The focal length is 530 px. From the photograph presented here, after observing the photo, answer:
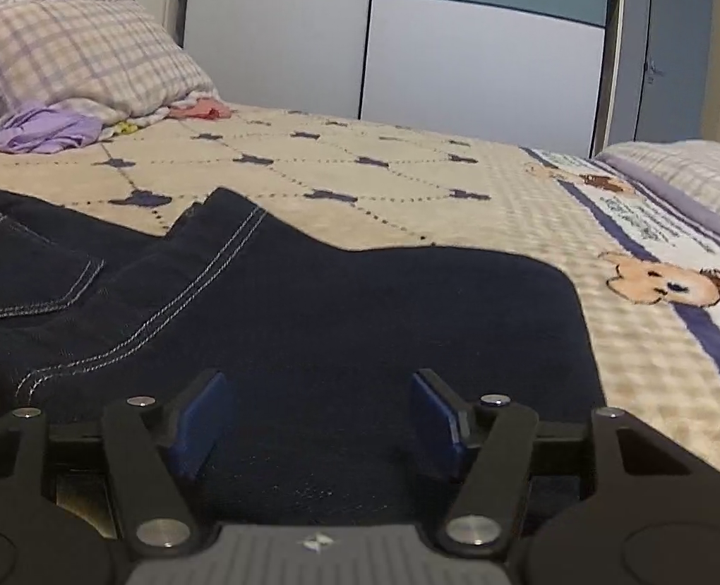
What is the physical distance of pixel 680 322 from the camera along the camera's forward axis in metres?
0.338

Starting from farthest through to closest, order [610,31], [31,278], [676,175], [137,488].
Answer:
1. [610,31]
2. [676,175]
3. [31,278]
4. [137,488]

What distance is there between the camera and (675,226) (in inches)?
25.21

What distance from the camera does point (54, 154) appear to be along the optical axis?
2.111 ft

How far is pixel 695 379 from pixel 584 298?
0.389ft

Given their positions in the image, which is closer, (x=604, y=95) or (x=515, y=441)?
(x=515, y=441)

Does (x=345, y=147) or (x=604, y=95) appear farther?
(x=604, y=95)

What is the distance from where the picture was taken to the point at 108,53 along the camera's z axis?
2.849ft

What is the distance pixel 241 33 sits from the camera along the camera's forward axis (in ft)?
5.787

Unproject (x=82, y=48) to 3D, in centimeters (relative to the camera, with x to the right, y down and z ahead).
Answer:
(-51.7, -45.4, 80.8)

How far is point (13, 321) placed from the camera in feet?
0.667

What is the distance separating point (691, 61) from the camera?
2877mm

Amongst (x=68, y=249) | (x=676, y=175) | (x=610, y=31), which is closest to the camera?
(x=68, y=249)

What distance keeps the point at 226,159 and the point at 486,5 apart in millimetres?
1326

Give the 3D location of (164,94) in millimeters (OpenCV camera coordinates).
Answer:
(-414, -419, 1005)

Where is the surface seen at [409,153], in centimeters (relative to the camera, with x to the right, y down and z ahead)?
(9.4, -25.5, 94.4)

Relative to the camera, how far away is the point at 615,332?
0.319 meters

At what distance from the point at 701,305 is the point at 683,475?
1.235 feet

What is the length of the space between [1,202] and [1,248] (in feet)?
0.204

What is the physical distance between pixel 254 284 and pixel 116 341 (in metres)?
0.086

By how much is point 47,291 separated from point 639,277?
0.444 metres

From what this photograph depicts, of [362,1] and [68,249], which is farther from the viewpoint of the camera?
[362,1]

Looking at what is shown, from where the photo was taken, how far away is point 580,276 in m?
0.410
